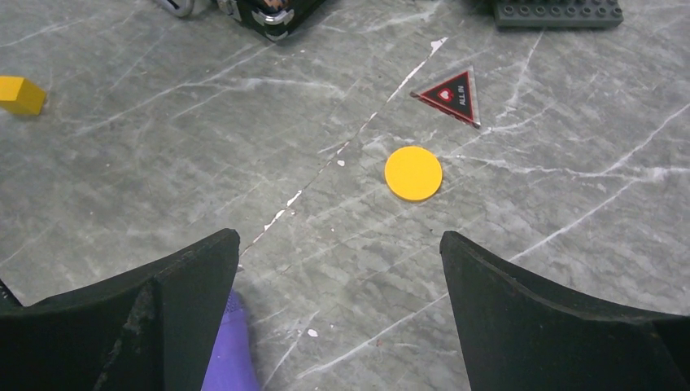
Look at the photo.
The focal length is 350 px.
true width of the yellow disc seen at column 412, row 171: 5cm
spatial distance the triangle seen at column 449, row 97 to the small yellow block seen at column 22, row 97: 39cm
camera-to-yellow disc seen at column 412, row 171 distance: 31cm
